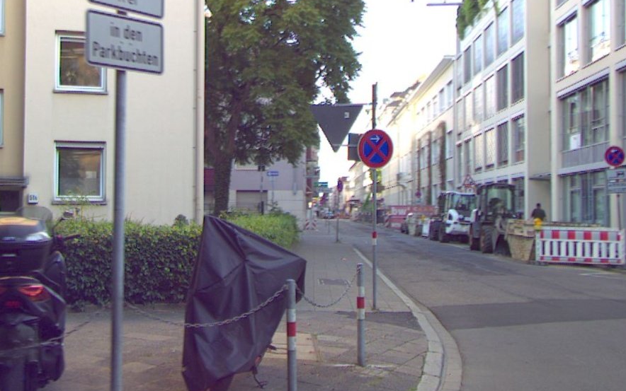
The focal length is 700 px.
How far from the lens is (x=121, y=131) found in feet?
57.8

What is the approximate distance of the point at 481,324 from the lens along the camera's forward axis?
9.66m

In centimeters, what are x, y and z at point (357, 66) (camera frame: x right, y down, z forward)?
(186, -550, 3169)

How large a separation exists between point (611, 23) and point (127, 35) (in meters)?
26.8

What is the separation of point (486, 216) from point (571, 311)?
1801 centimetres

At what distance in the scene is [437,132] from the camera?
6162 cm

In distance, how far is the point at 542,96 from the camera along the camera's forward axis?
38239 mm

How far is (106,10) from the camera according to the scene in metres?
4.06

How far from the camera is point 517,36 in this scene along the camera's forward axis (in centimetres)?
3936

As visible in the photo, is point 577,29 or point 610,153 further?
point 577,29

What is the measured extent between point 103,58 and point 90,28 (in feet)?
0.61

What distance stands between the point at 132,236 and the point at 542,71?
32.6 meters

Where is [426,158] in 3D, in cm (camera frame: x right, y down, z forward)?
(1032, -335, 6864)

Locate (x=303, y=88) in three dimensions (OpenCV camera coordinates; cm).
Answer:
(-50, -432, 2959)

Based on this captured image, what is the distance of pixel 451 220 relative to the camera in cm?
3551

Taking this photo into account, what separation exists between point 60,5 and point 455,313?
8.06 meters

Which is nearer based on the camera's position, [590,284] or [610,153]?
[590,284]

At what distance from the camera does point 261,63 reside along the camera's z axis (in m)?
24.6

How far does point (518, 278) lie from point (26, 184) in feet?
38.0

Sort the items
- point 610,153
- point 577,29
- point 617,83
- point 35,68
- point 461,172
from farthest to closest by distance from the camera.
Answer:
point 461,172
point 577,29
point 617,83
point 610,153
point 35,68

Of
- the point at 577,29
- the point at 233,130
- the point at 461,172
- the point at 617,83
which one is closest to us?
the point at 617,83

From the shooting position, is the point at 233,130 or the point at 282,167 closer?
the point at 233,130

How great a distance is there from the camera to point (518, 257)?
2145 cm
